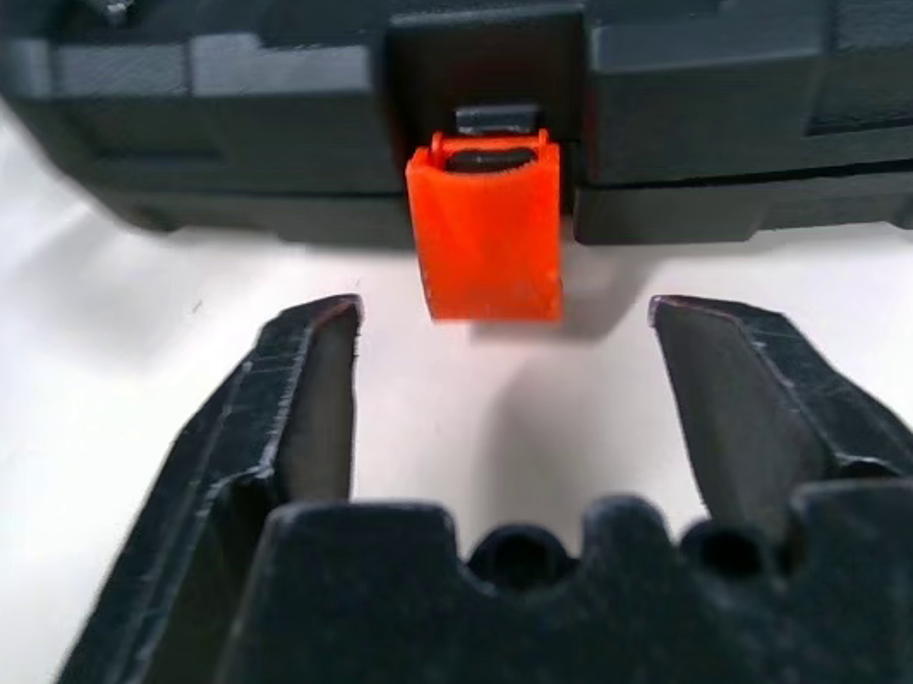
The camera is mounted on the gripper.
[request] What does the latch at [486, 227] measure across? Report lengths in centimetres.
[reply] roughly 2.7 centimetres
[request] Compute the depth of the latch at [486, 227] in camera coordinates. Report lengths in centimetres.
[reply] Maybe 12.2 centimetres.
